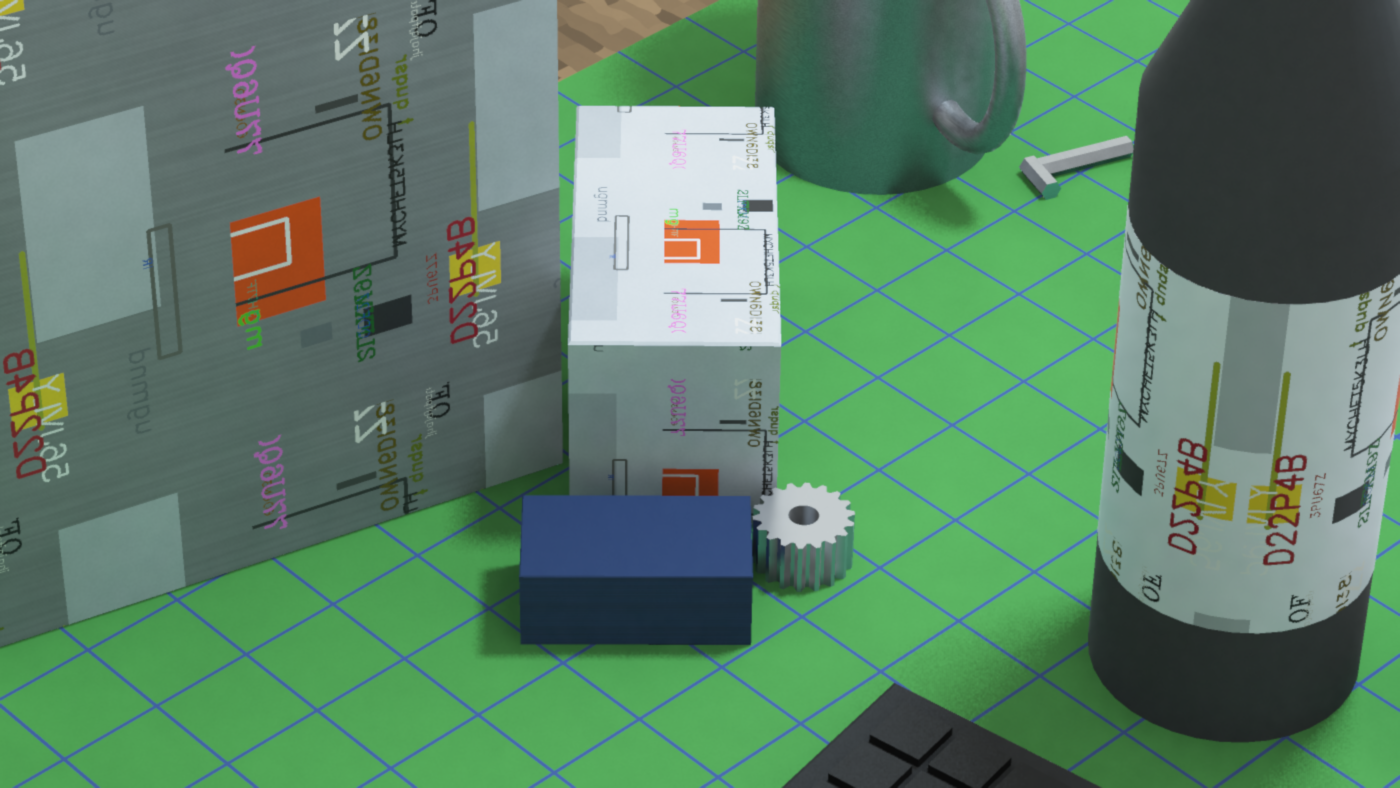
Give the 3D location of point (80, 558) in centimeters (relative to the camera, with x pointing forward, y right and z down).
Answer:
(113.9, -17.2, 4.6)

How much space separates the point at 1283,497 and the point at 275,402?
28.2 centimetres

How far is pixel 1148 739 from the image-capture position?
3.674ft

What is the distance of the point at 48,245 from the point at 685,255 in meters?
0.198

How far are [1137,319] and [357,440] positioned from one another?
0.781 ft

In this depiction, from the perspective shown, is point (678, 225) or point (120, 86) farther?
point (678, 225)

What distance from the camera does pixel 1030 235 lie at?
1.303 m

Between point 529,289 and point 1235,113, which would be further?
point 529,289

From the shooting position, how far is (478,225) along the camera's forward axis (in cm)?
114.1

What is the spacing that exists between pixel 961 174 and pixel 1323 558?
282mm

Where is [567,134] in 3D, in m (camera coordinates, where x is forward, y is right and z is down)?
(1.345, -0.043, -0.085)

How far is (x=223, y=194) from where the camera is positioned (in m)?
1.091

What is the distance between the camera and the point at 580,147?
122.2 cm

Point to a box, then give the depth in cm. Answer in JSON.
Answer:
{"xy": [674, 303], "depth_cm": 116.2}

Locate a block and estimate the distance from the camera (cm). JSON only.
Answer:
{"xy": [635, 570], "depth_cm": 113.4}

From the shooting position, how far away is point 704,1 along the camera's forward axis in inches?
111.92

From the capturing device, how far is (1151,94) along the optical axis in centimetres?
102.7

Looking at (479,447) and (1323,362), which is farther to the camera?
(479,447)

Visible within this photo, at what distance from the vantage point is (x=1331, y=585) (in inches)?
43.00
